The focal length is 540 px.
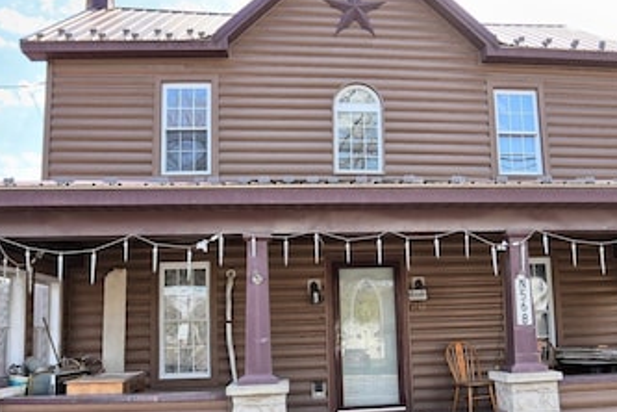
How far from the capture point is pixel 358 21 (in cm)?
825

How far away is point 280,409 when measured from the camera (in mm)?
5042

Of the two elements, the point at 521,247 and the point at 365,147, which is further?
the point at 365,147

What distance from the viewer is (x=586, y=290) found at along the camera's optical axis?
7.87 m

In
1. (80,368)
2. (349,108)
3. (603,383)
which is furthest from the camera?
(349,108)

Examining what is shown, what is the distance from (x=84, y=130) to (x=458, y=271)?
5645 mm

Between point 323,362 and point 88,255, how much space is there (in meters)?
3.48

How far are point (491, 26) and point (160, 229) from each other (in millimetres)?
7468

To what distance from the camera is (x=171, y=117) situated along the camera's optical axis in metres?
7.94

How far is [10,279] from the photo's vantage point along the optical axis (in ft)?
20.9

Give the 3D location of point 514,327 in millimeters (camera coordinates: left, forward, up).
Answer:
(-2187, 5407, -1284)

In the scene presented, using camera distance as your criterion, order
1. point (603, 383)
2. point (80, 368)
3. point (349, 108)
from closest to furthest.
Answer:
point (603, 383)
point (80, 368)
point (349, 108)

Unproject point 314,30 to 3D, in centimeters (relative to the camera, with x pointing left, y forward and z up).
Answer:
(-12, 819, 252)

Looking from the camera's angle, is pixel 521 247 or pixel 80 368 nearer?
pixel 521 247

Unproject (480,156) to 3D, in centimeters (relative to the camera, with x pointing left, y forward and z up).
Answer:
(-257, 786, 72)

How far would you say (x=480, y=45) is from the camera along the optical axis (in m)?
8.13

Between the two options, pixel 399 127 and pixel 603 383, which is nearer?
pixel 603 383

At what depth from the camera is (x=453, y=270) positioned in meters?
7.72

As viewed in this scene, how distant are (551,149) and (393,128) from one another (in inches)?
95.4

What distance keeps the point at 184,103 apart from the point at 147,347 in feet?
11.3

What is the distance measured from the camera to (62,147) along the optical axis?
7.85m

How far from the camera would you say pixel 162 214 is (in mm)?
5601

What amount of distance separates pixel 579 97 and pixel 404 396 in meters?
5.29
